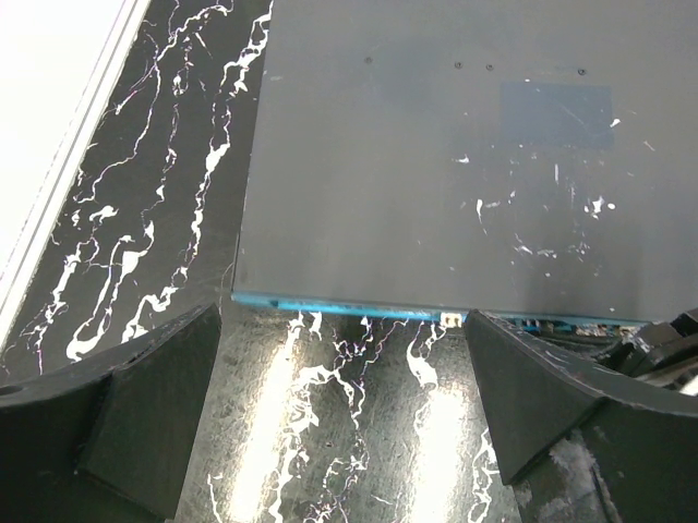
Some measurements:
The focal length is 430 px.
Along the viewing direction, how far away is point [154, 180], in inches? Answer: About 13.8 in.
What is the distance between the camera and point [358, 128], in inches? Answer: About 12.2 in.
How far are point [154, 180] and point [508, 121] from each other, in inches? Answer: About 11.2 in.
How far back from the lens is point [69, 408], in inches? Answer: About 2.7 in.
